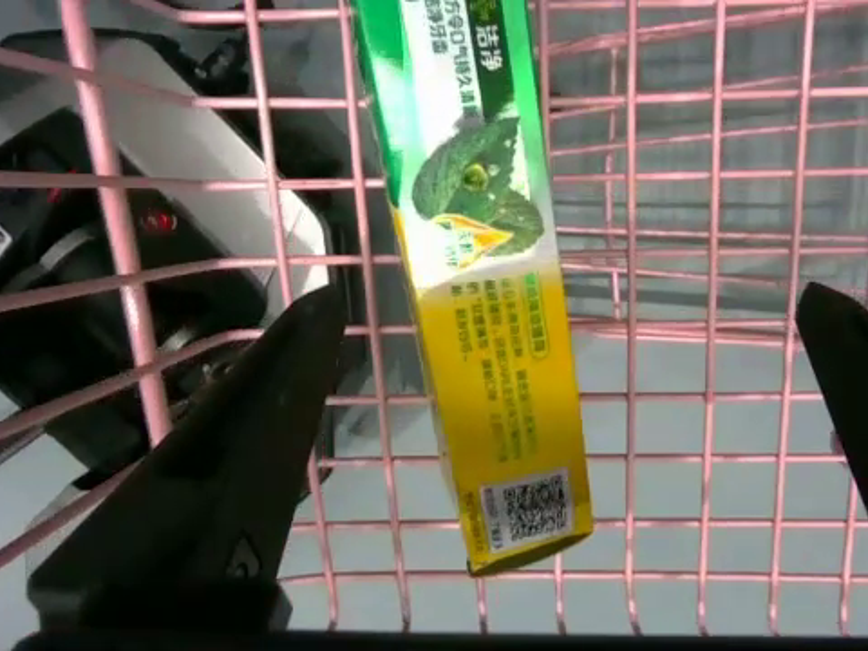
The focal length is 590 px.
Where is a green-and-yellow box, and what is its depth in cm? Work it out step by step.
Location: (480, 308)
Endpoints: (411, 288), (559, 264)
Span in pixels = sqrt((559 - 411)^2 + (288 - 264)^2) = 150 px
Actual span ≈ 3.9 cm
Distance from the camera = focal length * actual span / span in pixels = 590 * 3.9 / 150 = 15.3 cm
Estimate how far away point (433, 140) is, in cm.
14.1
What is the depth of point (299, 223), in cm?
61.1
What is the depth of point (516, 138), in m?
0.147
